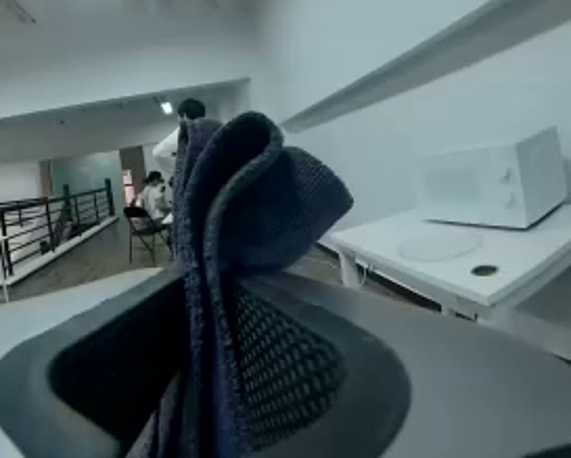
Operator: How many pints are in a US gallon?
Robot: 8 pints
Operator: Compare pixel (80, 3) with the plate seen at (457, 249): which one is closer to the camera? Tell me briefly.
Robot: That would be the plate seen at (457, 249).
Operator: Pixel (1, 103) nearer to the lens than pixel (369, 243)?
Robot: nope
Operator: Would you say pixel (264, 256) or pixel (7, 197) is farther from the camera? Tell me briefly.
Robot: It's pixel (7, 197).
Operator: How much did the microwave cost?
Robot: The photo can't show that.
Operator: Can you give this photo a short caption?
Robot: Dark cloth held up in a bright room
Operator: Give me the range from the camera to pixel (237, 9). Report lengths in m. A rough figure will do. Tell me briefly.
Robot: Its depth is about 3.3 metres.
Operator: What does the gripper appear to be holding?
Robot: A folded dark blue cloth
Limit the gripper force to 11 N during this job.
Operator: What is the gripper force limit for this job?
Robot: 11 N
